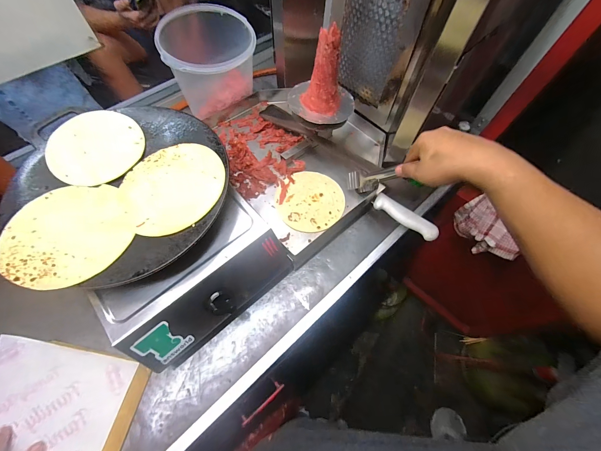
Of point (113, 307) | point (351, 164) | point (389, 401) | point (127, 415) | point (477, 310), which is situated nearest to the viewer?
point (113, 307)

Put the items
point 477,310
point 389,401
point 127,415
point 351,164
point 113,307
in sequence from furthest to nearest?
point 389,401 → point 477,310 → point 351,164 → point 127,415 → point 113,307

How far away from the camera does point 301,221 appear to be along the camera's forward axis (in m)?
0.524

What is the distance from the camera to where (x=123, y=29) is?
0.982m

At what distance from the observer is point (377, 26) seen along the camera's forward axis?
458 millimetres

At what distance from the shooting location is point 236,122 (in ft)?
2.128

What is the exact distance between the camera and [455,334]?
1075mm

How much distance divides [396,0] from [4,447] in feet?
2.996

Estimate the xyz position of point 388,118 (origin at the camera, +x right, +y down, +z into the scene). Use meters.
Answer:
(0.195, -0.238, 0.569)

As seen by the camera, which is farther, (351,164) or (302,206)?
(351,164)

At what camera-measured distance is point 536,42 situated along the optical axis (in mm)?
442

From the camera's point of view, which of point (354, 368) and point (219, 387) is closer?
point (219, 387)

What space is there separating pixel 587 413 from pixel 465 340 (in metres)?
0.973

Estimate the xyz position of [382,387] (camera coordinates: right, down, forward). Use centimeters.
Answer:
(38.7, 76.2, 121.0)

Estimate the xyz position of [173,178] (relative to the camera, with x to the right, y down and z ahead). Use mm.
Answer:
(-215, -80, 433)

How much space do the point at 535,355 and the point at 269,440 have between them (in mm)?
946

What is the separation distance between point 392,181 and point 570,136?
29.1cm

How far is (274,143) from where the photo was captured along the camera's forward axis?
624 mm

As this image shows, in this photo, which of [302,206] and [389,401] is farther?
[389,401]

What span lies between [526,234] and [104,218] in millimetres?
564

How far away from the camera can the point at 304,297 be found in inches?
19.41

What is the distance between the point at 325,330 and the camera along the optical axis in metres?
1.347

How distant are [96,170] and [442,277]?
3.948 feet
